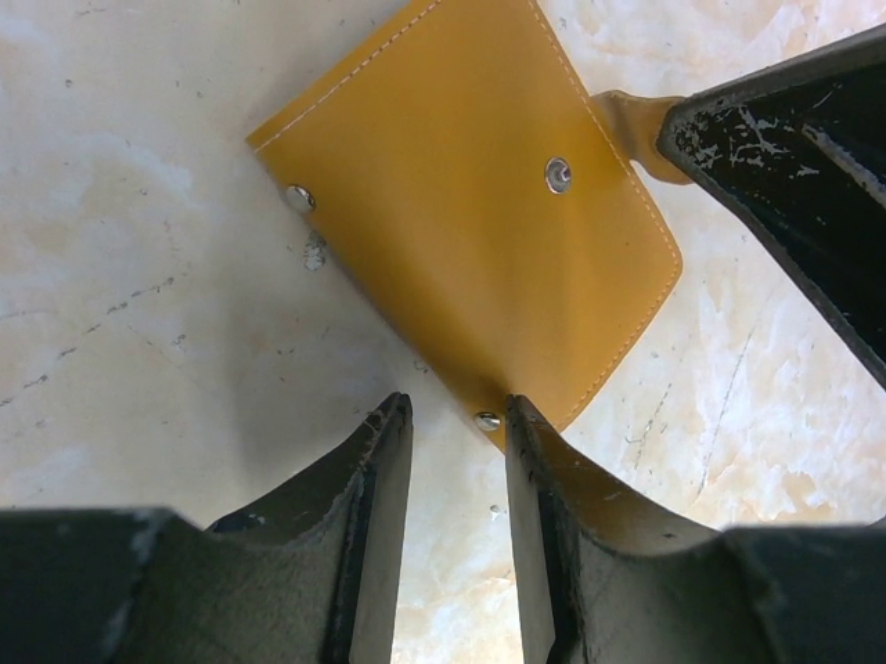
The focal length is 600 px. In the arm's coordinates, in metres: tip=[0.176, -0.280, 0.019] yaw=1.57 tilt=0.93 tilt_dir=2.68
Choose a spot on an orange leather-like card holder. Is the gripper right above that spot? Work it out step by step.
Orange leather-like card holder: pixel (486, 220)
Where the gripper would land: (431, 402)
Error right in the image ~ 0.005 m
Error up in the image ~ 0.046 m
Image right, in the arm's axes = (cos(yaw), sin(yaw)) = (cos(1.57), sin(1.57)) = (0.001, 1.000)
Image up, in the arm's axes = (-sin(yaw), cos(yaw)) = (-1.000, 0.001)
Move = error right * image right + error up * image up = 0.005 * (0.001, 1.000) + 0.046 * (-1.000, 0.001) = (-0.046, 0.005) m
Goal = tip + move = (0.176, -0.280) + (-0.046, 0.005) = (0.130, -0.275) m
Distance to move = sqrt((-0.046)**2 + 0.005**2) = 0.046 m
Lined up (within 0.02 m)? 0.046 >= 0.02, so no
